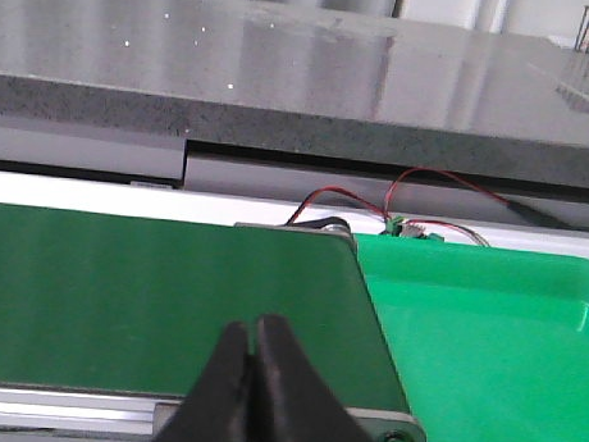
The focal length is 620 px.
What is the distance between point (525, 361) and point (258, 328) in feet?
1.16

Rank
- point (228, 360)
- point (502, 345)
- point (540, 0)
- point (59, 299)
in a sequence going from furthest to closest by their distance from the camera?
point (540, 0), point (502, 345), point (59, 299), point (228, 360)

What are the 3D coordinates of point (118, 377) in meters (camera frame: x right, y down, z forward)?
(-0.076, 0.067, 0.269)

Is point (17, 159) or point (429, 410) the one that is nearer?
point (429, 410)

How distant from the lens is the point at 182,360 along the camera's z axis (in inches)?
11.17

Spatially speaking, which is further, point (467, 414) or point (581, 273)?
point (581, 273)

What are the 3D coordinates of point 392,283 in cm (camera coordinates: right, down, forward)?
(7.2, 4.6, 46.9)

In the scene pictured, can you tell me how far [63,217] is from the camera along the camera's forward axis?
0.37 meters

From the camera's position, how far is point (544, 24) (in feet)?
3.25

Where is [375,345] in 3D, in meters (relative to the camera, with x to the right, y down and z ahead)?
(0.039, 0.060, 0.312)

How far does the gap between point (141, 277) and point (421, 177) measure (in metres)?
0.30

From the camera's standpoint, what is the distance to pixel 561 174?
54.6cm

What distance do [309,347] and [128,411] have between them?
8.9cm

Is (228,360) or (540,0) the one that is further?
(540,0)

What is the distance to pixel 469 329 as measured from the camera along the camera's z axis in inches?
17.30

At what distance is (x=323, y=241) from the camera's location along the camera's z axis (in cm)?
39.1

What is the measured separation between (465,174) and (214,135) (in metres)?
0.22

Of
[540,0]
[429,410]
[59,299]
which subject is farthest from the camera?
[540,0]

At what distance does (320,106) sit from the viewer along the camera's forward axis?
522mm

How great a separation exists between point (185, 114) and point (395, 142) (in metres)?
0.17

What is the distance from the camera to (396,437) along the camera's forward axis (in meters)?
0.27

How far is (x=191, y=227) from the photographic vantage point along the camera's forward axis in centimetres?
38.3

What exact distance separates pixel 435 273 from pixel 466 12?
635 millimetres
